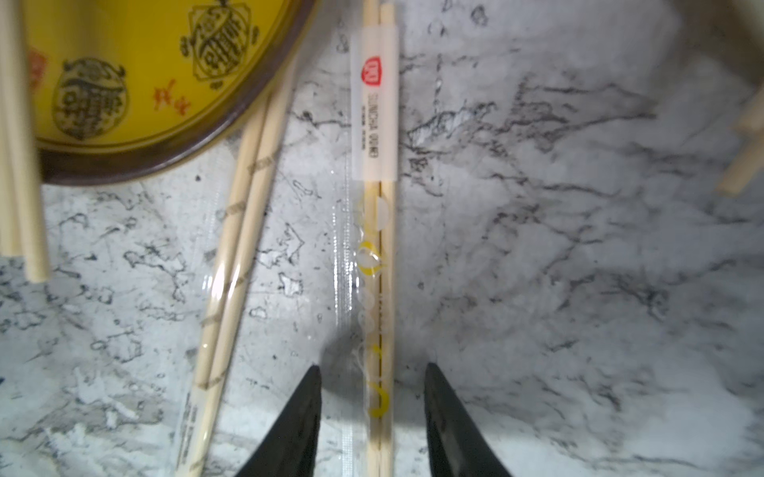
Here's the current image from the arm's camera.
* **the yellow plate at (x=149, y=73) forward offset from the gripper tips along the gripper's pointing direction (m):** 0.026
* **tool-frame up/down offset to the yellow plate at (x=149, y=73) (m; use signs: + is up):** 0.092
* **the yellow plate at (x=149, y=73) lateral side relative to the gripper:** left
